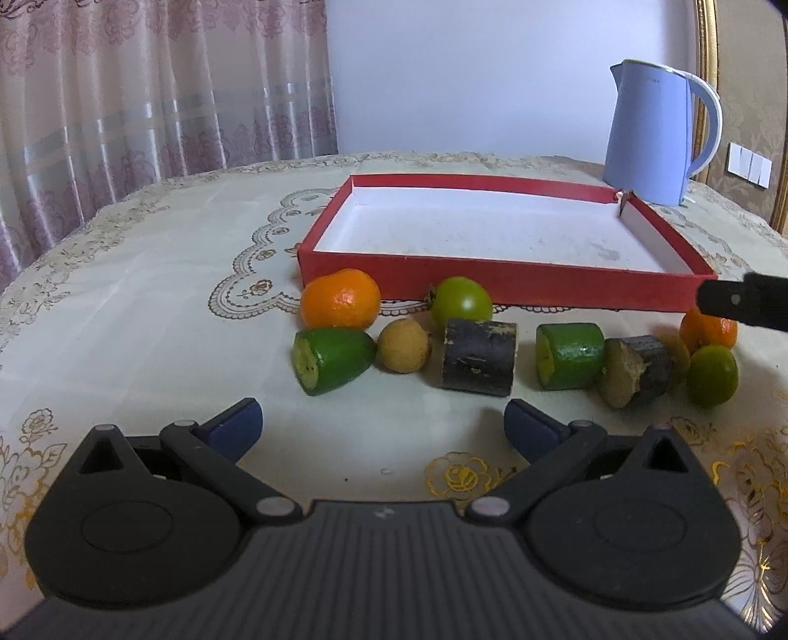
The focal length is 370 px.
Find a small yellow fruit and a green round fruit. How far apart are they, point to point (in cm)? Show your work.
Small yellow fruit: pixel (403, 346), depth ~ 17.1 cm
Green round fruit: pixel (462, 304), depth ~ 18.7 cm
Difference across the image ~ 3.7 cm
Depth difference = 18.7 - 17.1 = 1.6 cm
Total distance = sqrt(difference across the image**2 + depth difference**2) = sqrt(3.7**2 + 1.6**2) = 4.0 cm
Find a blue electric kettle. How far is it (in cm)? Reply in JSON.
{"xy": [655, 141], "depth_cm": 39.8}
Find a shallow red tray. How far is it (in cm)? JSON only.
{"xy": [508, 283], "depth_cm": 21.4}
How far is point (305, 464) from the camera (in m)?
0.14
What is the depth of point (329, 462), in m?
0.14
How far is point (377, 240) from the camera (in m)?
0.31
